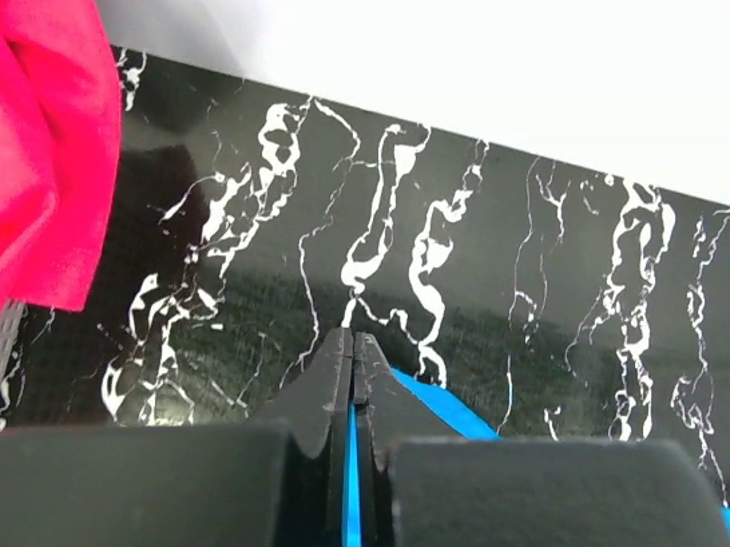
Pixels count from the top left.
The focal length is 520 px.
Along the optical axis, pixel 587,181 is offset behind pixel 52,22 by 15 centimeters.
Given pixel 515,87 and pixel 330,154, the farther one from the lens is pixel 330,154.
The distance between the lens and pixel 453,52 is 25 centimeters.
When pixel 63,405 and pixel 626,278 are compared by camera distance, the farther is pixel 626,278.
